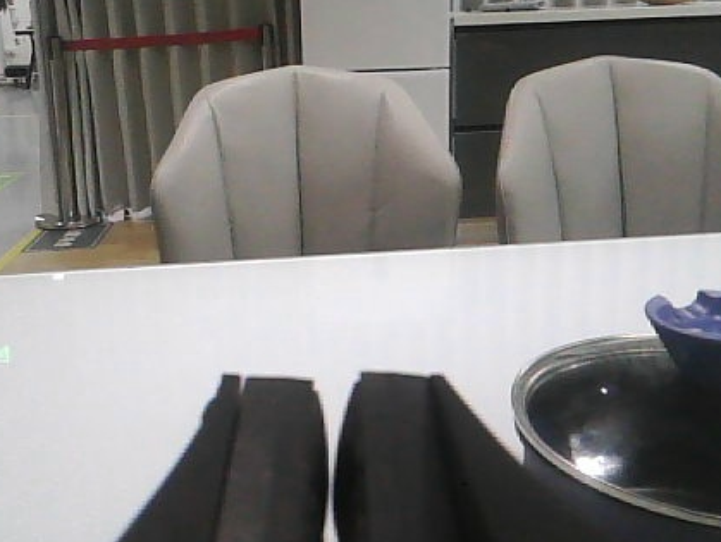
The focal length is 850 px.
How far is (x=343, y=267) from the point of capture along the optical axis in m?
0.908

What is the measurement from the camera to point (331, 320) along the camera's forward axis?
75.8cm

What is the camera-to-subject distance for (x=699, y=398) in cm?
37.5

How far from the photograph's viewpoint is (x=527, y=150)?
1.322 m

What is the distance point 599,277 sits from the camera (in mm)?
862

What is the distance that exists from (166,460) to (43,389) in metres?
0.152

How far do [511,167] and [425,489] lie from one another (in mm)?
1231

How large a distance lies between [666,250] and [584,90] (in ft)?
1.761

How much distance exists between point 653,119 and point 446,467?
1.418 meters

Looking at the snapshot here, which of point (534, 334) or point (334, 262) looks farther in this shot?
point (334, 262)

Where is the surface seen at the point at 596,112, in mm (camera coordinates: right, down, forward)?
(388, -262, 1407)

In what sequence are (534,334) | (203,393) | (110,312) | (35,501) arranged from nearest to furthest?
(35,501)
(203,393)
(534,334)
(110,312)

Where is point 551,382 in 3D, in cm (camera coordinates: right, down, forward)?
(9.5, 5.5, 42.9)

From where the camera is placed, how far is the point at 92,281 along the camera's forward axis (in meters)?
0.872

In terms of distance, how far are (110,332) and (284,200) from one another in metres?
0.645

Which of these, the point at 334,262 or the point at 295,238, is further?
the point at 295,238

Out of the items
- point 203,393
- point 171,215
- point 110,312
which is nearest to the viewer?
point 203,393

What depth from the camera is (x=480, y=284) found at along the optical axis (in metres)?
0.849

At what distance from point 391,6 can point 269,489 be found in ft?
10.213

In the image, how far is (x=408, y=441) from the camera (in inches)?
4.19

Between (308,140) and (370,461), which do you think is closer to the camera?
(370,461)

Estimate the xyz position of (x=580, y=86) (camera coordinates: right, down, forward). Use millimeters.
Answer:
(364, -305, 1410)

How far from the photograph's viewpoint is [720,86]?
1396mm
